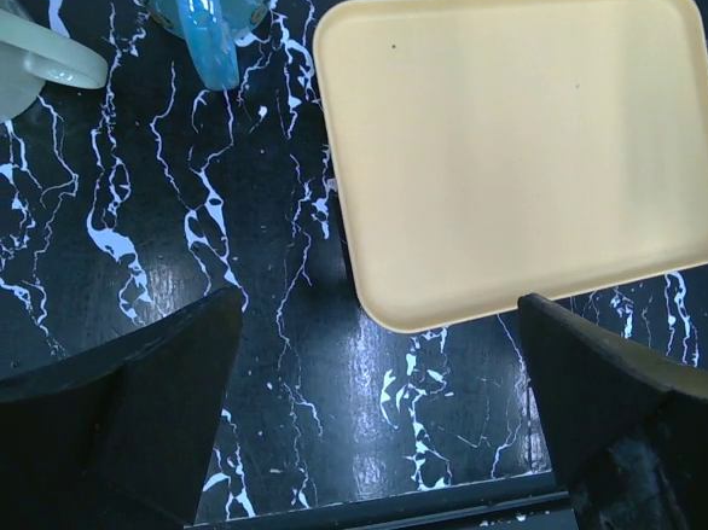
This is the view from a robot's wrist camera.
Operator: Suppose the handle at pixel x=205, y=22 gets nudged to the right in the picture; would it end up more centred?
1. yes
2. no
Robot: 1.
Operator: Imagine arms parked at each side of the frame. Which arm, left or right, would need to stretch less to reach the handle?
1. left
2. right
Robot: 1.
